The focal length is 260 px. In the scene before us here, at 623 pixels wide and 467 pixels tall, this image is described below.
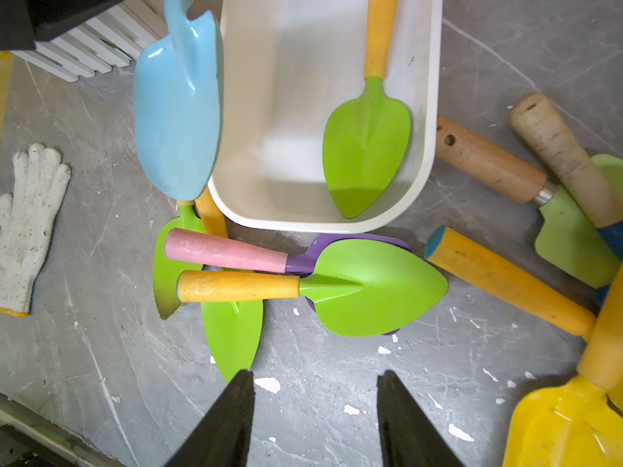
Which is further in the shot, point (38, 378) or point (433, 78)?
point (38, 378)

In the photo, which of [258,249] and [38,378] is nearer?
[258,249]

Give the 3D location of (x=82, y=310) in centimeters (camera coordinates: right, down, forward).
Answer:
(-29.4, 9.2, 33.0)

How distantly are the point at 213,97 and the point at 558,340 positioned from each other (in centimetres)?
25.6

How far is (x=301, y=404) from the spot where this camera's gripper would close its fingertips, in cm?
16.1

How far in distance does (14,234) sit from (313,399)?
49.2 cm

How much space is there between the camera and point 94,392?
31.1 cm

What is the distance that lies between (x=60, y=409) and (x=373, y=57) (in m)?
0.516

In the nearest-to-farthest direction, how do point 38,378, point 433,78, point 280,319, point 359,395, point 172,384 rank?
point 433,78 < point 359,395 < point 280,319 < point 172,384 < point 38,378

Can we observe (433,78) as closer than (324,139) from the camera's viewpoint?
Yes

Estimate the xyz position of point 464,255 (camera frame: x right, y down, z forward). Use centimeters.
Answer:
(9.9, 1.3, 17.1)

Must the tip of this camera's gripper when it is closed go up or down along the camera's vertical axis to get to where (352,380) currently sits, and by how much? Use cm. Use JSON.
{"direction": "down", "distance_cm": 6.2}

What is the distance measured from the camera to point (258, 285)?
217mm

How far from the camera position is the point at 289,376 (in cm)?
23.5

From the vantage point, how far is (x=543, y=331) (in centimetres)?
18.1

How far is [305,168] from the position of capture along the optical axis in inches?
9.66

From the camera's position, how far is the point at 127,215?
0.319m

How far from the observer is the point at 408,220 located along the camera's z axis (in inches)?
8.48

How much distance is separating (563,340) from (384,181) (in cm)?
15.5

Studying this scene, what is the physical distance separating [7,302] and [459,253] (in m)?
0.568

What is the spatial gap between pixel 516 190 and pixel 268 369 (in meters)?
0.237

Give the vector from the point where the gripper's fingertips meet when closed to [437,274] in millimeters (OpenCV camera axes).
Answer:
(91, -23, 95)

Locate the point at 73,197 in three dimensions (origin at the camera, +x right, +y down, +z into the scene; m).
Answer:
(-0.331, -0.047, 0.358)

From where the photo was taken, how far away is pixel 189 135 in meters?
0.143

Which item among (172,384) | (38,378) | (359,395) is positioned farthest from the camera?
(38,378)

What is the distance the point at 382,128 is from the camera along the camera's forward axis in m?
0.215

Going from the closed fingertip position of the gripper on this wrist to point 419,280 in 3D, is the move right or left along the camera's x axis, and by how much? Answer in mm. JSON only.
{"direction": "right", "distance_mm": 80}
